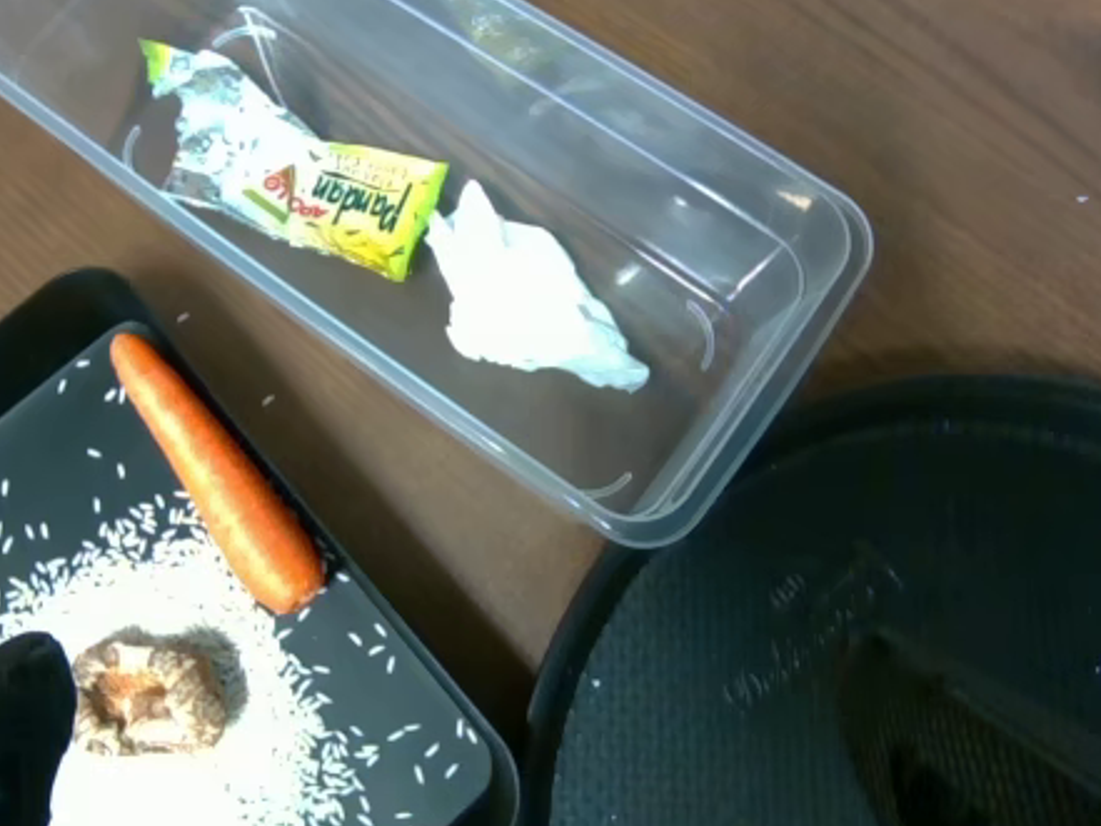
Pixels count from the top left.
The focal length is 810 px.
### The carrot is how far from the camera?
approx. 30.7 centimeters

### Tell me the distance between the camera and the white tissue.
approx. 31.2 centimeters

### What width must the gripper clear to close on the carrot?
approx. 2.5 centimeters

